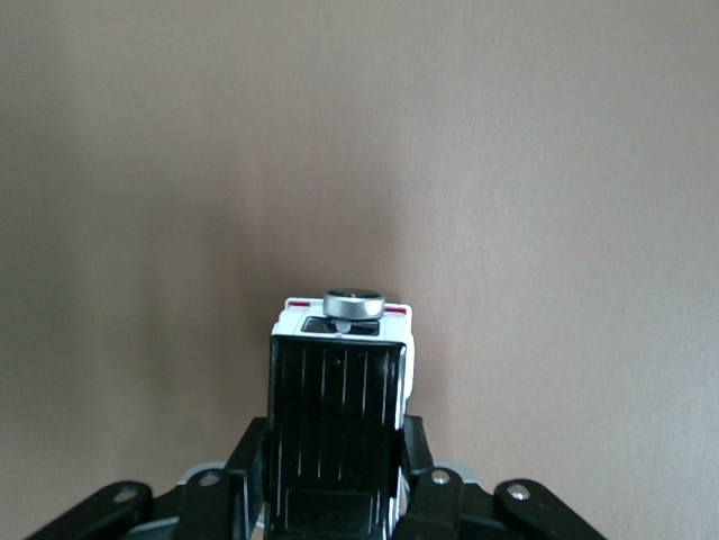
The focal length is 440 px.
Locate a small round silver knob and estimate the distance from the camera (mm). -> (354, 304), 142 millimeters
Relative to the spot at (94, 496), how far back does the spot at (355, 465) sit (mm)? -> 26
